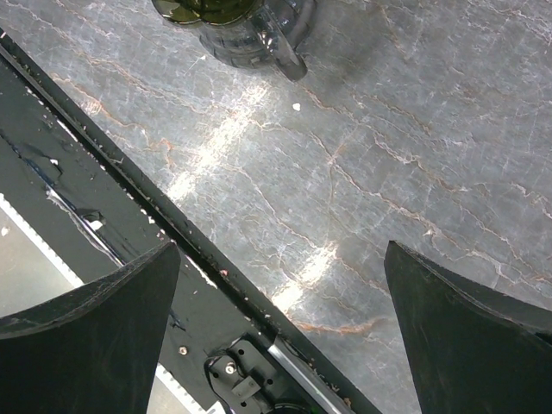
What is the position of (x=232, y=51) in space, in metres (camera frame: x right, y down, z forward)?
(-0.033, -0.120, 0.286)

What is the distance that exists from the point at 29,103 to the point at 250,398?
381 millimetres

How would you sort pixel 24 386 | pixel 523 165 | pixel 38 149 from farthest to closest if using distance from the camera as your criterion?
pixel 38 149
pixel 523 165
pixel 24 386

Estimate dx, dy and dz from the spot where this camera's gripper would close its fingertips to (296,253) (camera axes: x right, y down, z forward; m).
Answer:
(0.017, 0.025, 0.197)

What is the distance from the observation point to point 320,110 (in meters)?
0.322

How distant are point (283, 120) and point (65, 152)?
0.771 ft

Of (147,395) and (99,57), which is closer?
(147,395)

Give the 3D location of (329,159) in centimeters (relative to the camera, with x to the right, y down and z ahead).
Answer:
(4.7, -4.2, 32.6)

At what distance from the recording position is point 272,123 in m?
0.334

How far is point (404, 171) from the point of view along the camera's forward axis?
31.2 cm

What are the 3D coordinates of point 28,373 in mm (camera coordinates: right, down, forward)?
(-42, 28, 64)

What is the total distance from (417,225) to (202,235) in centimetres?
20.2

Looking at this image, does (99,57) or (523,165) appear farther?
(99,57)

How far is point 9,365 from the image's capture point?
6.0 cm

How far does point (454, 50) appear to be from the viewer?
0.950ft

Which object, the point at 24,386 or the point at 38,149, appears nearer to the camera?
the point at 24,386

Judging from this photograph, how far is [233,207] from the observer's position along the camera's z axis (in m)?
0.355

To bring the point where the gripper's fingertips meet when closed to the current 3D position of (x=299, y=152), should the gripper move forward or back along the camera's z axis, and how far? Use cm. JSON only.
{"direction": "forward", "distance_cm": 18.3}

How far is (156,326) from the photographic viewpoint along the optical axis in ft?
0.409

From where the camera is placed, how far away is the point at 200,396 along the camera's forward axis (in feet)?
1.274

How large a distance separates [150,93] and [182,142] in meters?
0.057

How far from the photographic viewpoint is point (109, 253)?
1.289 ft

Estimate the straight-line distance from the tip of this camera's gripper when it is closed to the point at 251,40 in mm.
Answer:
170

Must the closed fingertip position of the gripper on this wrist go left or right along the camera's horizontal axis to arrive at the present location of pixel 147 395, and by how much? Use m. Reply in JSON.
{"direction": "left", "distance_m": 0.043}

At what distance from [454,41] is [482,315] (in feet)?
0.916

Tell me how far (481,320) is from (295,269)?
0.276 meters

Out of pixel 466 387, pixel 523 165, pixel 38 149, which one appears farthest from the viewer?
pixel 38 149
